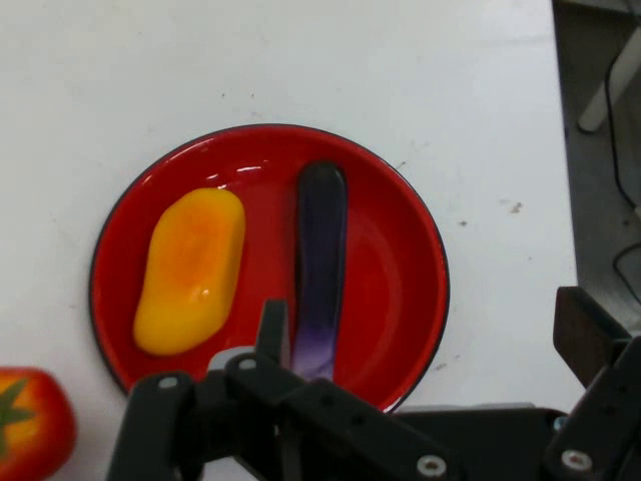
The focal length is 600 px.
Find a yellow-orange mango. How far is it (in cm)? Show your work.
Position in the image: (191, 272)
Endpoints: (174, 354), (209, 188)
Apparent size = √((209 − 174)² + (354 − 188)²) = 170 px
True size ≈ 11.8 cm
Distance = focal length × true size / apparent size = 600 × 11.8 / 170 = 41.6 cm
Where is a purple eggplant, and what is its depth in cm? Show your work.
Position in the image: (318, 272)
Endpoints: (296, 270), (344, 271)
Apparent size = √((344 − 296)² + (271 − 270)²) = 48 px
True size ≈ 3.4 cm
Distance = focal length × true size / apparent size = 600 × 3.4 / 48 = 42.5 cm
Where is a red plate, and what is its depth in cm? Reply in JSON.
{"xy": [401, 252], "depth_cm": 45.8}
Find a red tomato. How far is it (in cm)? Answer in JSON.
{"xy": [30, 422], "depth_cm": 33.9}
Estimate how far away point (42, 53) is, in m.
0.541
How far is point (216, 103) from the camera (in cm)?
52.7
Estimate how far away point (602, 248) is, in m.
1.138
